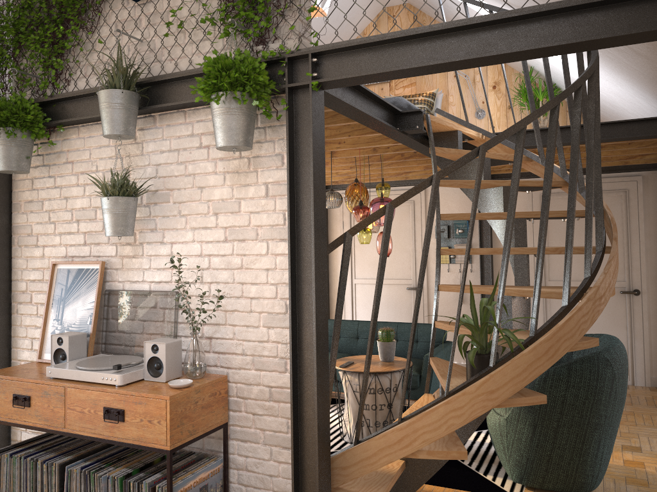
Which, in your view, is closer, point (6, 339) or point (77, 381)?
point (77, 381)

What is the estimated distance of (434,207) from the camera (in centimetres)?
268

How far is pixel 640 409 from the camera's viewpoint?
17.6 feet

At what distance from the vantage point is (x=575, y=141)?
2.93 m

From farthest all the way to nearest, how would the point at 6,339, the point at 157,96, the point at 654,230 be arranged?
the point at 654,230, the point at 6,339, the point at 157,96

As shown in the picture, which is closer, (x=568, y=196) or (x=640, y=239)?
(x=568, y=196)

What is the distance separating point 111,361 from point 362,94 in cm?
201

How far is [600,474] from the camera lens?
3.54m

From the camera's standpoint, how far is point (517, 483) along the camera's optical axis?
3.76 metres

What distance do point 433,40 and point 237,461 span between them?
2209 millimetres

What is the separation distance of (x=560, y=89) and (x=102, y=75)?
191 inches

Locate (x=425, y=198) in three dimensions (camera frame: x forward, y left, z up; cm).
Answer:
(731, -124, 30)

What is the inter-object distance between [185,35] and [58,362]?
6.17ft

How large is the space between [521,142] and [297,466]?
6.11ft

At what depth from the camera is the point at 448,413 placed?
8.44 feet

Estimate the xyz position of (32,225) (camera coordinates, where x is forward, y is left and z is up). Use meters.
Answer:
(3.54, 1.84, -0.02)

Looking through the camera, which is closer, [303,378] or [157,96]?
[303,378]

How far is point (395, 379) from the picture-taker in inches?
177

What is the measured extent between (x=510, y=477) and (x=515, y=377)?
1542 mm

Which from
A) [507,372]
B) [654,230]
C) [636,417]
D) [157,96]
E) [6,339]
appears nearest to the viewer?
[507,372]

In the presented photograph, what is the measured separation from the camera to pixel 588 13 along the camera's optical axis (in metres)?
2.17

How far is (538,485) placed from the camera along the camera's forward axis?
3610 mm

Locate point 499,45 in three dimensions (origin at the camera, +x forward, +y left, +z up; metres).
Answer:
(2.31, -0.70, 0.72)
